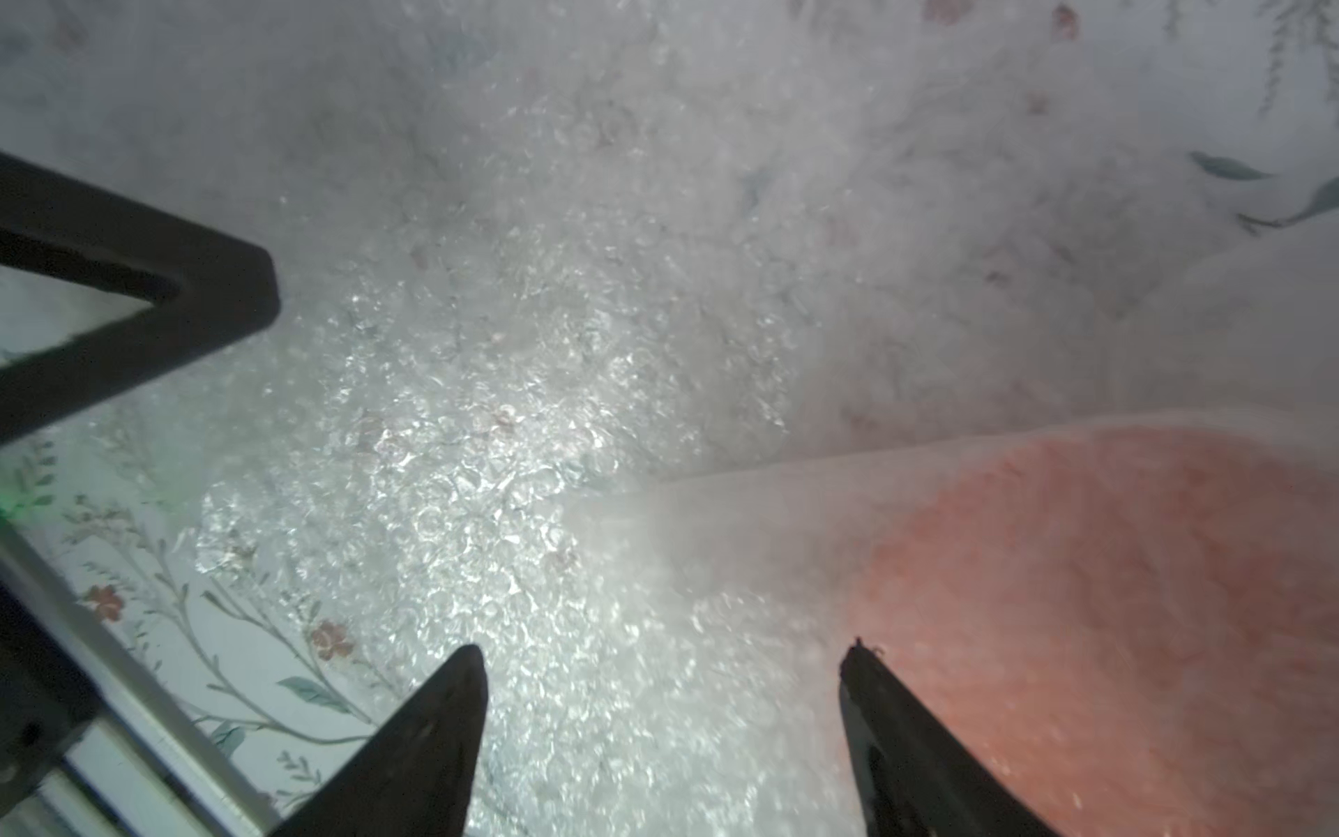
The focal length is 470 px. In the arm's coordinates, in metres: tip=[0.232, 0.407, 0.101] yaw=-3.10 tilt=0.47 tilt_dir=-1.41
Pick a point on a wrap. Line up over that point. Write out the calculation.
Wrap: at (1086, 579)
Going straight down, the gripper lands at: (679, 558)
Error right in the picture: about 0.147 m
Error up in the picture: about -0.005 m
Picture right, in the arm's axes = (cos(yaw), sin(yaw)) = (cos(-3.10), sin(-3.10)) = (-0.999, -0.042)
Picture up, in the arm's axes = (-sin(yaw), cos(yaw)) = (0.042, -0.999)
Move = error right * picture right + error up * picture up = 0.147 * (-0.999, -0.042) + (-0.005) * (0.042, -0.999) = (-0.147, -0.001) m
New position = tip + move = (0.232, 0.407) + (-0.147, -0.001) = (0.085, 0.406) m
Distance to move = sqrt((-0.147)^2 + (-0.001)^2) = 0.147 m
Lined up to begin with (within 0.02 m)? 0.147 >= 0.02, so no
